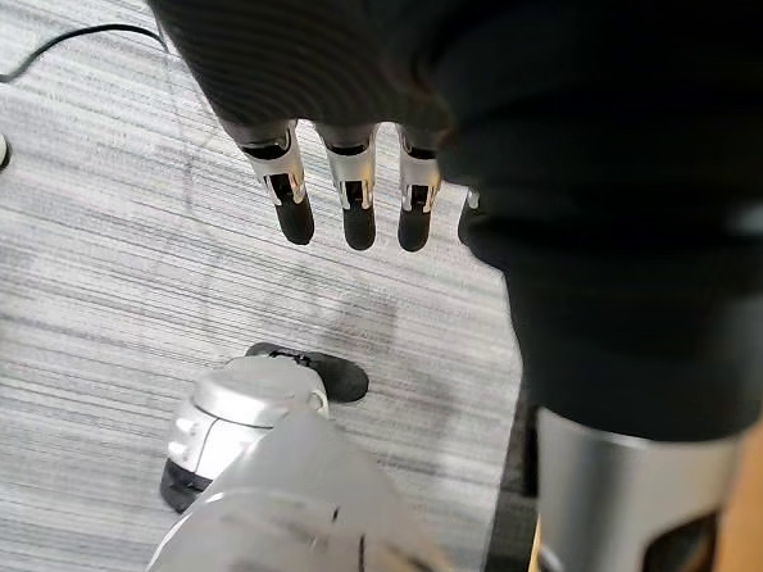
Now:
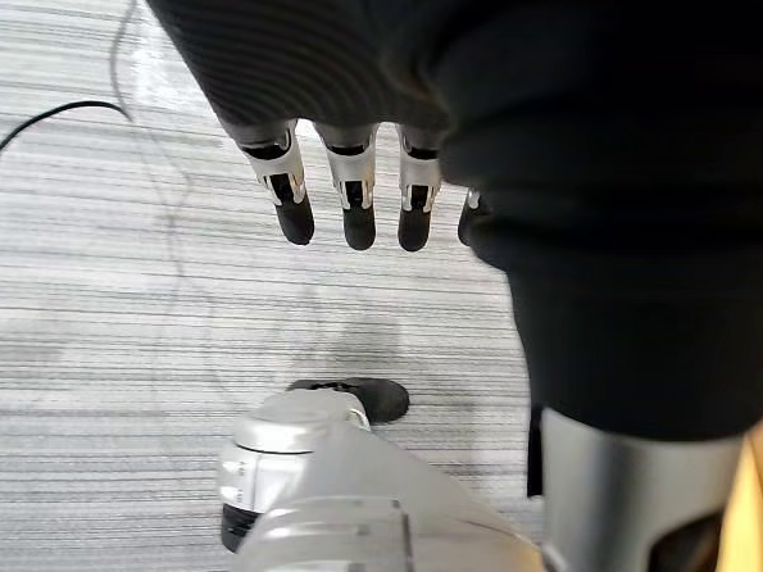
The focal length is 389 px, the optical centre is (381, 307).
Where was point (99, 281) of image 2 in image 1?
[86, 198]
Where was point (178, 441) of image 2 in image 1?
[131, 375]
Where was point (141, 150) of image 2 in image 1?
[158, 76]
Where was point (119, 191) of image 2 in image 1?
[126, 112]
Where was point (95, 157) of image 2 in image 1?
[110, 71]
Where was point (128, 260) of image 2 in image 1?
[120, 184]
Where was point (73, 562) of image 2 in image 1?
[2, 466]
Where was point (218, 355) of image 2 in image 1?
[189, 300]
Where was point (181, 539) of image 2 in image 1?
[113, 469]
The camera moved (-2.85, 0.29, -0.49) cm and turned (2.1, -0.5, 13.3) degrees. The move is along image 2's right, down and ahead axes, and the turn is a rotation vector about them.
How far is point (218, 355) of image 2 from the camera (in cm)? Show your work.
Match in image 1: (189, 300)
Lens distortion: small
Corrected for the turn = (189, 300) rotated by (-2.1, 0.5, -13.3) degrees = (198, 358)
Parallax in x = 198 - 218 = -20 px
Pixels from centre = 198 - 381 = -183 px
Depth = (focal length · move right - pixels from centre · move ahead) / parallax = (389 · (-2.85) - (-183) · (-0.49)) / (-20) = (-1108.65 - 89.67) / (-20) = -1198.32 / (-20) = 59.9 cm
